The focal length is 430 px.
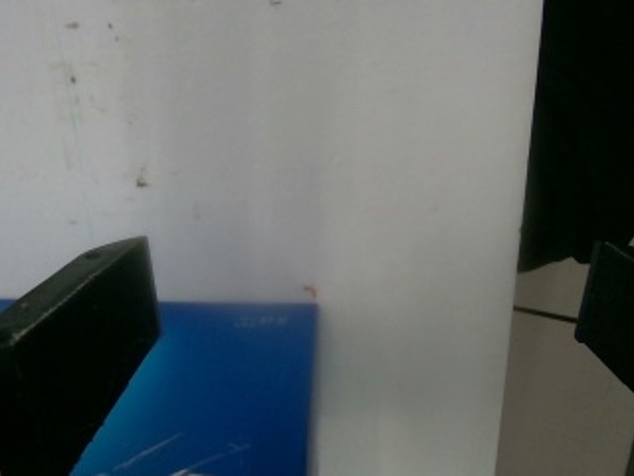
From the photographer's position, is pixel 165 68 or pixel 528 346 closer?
pixel 165 68

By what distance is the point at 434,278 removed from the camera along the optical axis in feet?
0.97

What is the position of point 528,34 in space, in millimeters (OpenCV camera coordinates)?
(127, -123, 256)

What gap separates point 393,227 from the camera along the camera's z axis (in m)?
0.29

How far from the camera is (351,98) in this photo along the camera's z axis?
26.9 cm

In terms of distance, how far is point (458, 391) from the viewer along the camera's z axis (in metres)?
0.32

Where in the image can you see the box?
(211,397)

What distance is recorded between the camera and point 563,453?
1.09m

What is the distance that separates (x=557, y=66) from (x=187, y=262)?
0.35 m

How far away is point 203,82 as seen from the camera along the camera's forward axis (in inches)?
10.60

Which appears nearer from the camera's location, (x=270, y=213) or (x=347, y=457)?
(x=270, y=213)

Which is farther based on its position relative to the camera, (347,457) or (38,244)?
(347,457)

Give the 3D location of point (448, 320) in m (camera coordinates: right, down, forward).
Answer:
(0.094, 0.058, 0.304)

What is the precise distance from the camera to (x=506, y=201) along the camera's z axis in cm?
28.2

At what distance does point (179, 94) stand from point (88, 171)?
3.22 inches

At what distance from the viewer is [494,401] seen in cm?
31.9

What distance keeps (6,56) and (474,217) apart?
1.039ft

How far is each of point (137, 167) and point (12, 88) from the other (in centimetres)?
9.1
